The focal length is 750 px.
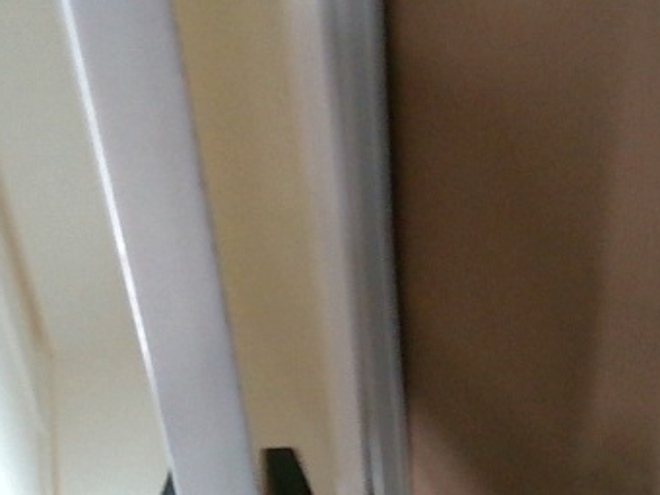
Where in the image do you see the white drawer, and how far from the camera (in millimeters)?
[189, 263], 108 millimeters

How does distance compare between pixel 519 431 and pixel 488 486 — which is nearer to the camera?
pixel 519 431

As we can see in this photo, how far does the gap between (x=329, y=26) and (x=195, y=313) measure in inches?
5.67

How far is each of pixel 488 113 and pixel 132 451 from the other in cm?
24.9

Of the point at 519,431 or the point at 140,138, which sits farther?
the point at 519,431

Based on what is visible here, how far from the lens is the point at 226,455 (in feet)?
0.395

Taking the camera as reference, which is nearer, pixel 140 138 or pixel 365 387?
pixel 140 138

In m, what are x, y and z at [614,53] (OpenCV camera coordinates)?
(0.054, -0.037, 0.145)

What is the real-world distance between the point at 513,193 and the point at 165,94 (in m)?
0.112

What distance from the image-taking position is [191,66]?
0.294 m

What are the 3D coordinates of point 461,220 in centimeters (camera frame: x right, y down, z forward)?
(3.8, -0.8, 22.0)

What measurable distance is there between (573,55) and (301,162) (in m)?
0.118

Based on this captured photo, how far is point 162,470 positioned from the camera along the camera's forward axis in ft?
1.128

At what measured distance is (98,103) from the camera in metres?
0.098

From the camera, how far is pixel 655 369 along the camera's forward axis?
15.5 centimetres

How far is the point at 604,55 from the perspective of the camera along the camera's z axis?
0.484ft

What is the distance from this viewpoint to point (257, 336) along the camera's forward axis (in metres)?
0.388

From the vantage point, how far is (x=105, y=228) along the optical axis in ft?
1.318
